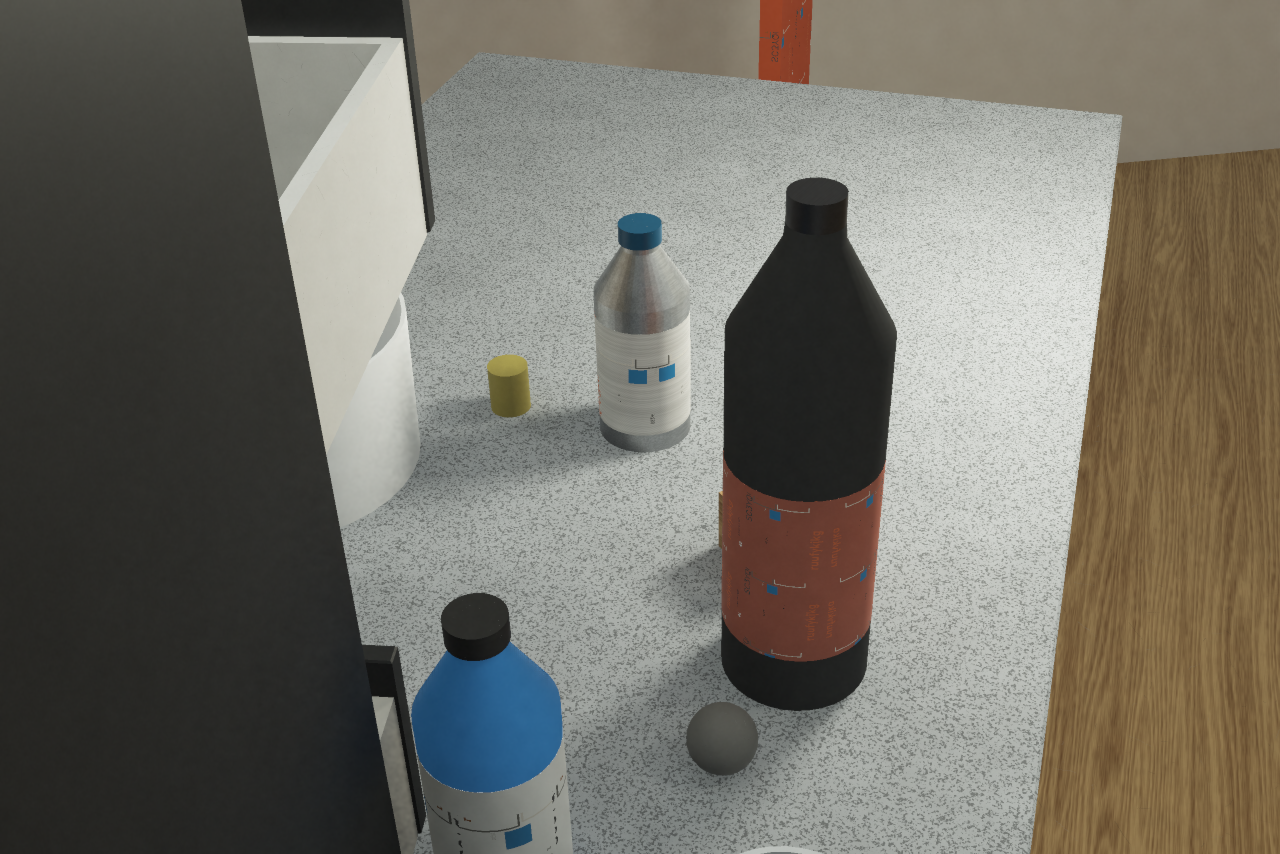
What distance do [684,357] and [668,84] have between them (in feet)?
2.208

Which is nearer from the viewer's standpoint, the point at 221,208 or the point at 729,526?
the point at 221,208

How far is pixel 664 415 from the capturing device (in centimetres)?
103.7

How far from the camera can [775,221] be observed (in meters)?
1.339

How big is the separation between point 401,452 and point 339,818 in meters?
0.453

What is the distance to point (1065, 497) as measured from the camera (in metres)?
0.997

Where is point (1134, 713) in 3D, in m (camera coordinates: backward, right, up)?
(-1.973, 0.673, -0.390)

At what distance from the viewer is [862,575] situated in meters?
0.800

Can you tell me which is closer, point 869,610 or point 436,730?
point 436,730

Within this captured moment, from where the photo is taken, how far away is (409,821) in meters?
0.748

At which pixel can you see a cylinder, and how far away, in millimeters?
(509,385), 1075 millimeters

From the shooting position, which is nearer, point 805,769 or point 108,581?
point 108,581

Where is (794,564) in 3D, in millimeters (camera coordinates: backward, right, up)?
(-778, 83, -74)

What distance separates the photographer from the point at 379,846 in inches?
25.47

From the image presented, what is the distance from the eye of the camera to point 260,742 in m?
0.490

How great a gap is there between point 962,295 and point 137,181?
934 mm

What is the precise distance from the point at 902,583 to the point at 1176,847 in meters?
1.078

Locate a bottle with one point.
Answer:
(643, 342)

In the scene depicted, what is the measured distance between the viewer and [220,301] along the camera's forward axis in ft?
1.446
